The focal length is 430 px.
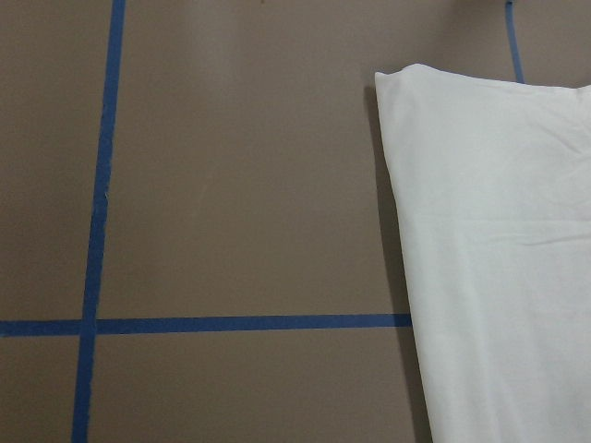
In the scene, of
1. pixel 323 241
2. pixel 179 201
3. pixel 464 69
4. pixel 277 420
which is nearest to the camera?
pixel 277 420

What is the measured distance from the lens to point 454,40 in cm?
43.9

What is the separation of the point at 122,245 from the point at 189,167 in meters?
0.076

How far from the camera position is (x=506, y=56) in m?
0.453

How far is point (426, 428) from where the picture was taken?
1.064 ft

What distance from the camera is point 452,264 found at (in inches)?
14.47

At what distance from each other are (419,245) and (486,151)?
12.7cm

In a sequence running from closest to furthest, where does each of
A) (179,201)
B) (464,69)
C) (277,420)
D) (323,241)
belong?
1. (277,420)
2. (179,201)
3. (323,241)
4. (464,69)

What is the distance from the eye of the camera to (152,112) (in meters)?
0.332

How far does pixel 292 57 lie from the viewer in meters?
0.380

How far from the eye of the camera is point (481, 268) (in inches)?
14.76

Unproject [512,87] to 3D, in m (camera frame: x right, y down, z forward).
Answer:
(0.224, -0.141, 0.442)

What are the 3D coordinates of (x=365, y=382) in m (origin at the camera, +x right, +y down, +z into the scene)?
(0.052, 0.118, 0.321)

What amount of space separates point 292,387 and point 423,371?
0.105 m

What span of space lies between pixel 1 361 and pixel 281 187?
0.722ft

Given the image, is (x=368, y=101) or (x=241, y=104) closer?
(x=241, y=104)

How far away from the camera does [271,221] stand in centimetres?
33.4

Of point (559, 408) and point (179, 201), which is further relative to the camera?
point (559, 408)

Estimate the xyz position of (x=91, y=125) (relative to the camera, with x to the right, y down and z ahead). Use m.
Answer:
(-0.150, -0.072, 0.317)

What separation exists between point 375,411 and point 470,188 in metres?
0.213

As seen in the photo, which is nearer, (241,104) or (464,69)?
(241,104)

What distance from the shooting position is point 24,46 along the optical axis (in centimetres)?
31.9
